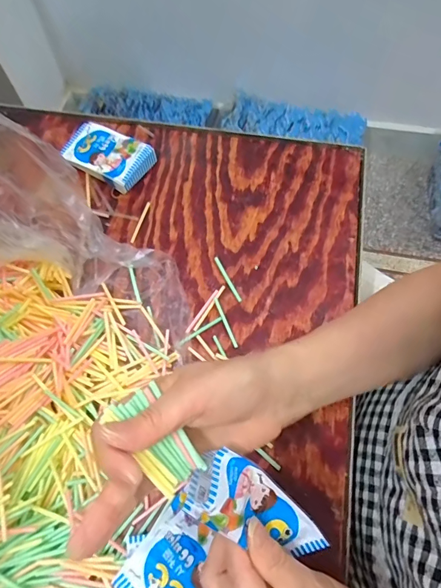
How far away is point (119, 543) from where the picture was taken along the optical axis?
0.34 m

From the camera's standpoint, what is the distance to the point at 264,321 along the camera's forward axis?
1.420 feet

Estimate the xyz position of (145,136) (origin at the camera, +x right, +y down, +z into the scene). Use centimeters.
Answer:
(-10.5, -22.1, 54.8)

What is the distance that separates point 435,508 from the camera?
8.74 inches

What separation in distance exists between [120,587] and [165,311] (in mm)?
250

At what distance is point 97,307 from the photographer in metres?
0.44

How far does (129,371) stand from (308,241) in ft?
0.84

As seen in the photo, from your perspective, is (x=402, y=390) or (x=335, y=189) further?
(x=335, y=189)

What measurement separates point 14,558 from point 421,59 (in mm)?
1202

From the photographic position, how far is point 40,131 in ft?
1.80

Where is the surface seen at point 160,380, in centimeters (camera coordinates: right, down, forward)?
(-4.0, 5.7, 25.7)

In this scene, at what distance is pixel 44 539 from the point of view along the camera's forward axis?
0.33m

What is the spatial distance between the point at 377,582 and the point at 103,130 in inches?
22.67

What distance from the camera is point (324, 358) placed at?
280 mm

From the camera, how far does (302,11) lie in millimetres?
919

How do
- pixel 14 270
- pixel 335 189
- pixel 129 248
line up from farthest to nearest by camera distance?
1. pixel 335 189
2. pixel 129 248
3. pixel 14 270

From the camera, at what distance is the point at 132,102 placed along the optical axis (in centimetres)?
121.8

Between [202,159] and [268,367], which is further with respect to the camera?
[202,159]

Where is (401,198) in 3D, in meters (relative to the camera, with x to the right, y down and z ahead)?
(0.579, -0.304, 1.244)

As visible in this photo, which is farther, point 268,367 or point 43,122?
point 43,122

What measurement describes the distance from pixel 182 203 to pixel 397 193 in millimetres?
990

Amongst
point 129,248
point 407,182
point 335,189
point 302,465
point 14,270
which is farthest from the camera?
point 407,182

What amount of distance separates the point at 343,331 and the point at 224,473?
133 mm
